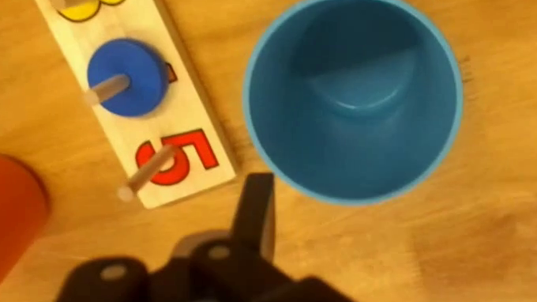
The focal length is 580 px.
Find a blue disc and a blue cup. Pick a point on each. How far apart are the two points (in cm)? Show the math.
Blue disc: pixel (123, 57), depth ≈ 27.0 cm
Blue cup: pixel (351, 78), depth ≈ 28.2 cm
Offset across the image ≈ 10.7 cm
Depth offset = 28.2 - 27.0 = 1.2 cm
Total distance = √(offset across the image² + depth offset²) = √(10.7² + 1.2²) = 10.8 cm
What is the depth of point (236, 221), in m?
0.13
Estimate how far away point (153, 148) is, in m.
0.29
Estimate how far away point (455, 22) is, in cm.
27.0
